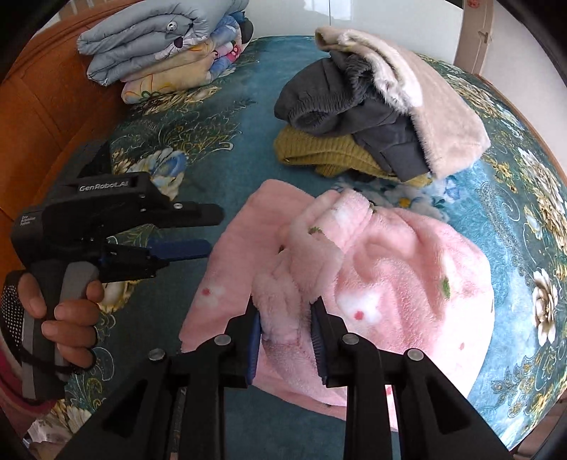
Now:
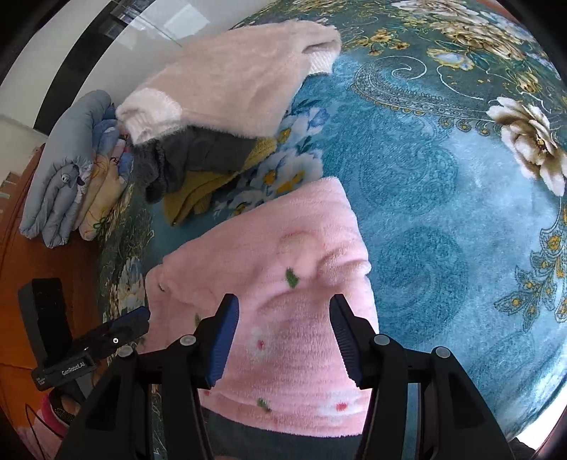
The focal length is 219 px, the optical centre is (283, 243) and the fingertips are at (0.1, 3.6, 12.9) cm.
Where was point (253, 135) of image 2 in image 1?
[436, 171]
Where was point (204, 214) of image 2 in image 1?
[322, 178]
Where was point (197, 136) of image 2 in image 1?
[395, 125]
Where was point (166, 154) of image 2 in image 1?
[360, 107]
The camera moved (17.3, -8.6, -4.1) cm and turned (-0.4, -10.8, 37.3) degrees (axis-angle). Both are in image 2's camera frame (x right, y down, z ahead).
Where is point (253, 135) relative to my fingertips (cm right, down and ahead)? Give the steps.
Match in image 1: (436, 171)
Lens distortion: too large to triangulate
Estimated depth ≈ 23.2 cm
Right of the camera ≈ -3.5 cm
Down from the camera ≈ -12.7 cm
Offset = (right, down, depth) - fingertips = (-3.5, -12.7, 23.2) - (0.1, 3.6, 12.9) = (-3.6, -16.3, 10.3) cm
Between the fingers? no
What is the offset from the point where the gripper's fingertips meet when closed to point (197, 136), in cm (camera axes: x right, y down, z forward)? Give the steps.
Match in image 1: (395, 125)
Lens distortion: too large to triangulate
Estimated depth ≈ 24.2 cm
Right of the camera ≈ -11.0 cm
Down from the camera ≈ -13.8 cm
Offset = (right, down, depth) - fingertips = (-11.0, -13.8, 24.2) - (0.1, 3.6, 12.9) = (-11.1, -17.4, 11.3) cm
Between the fingers? no
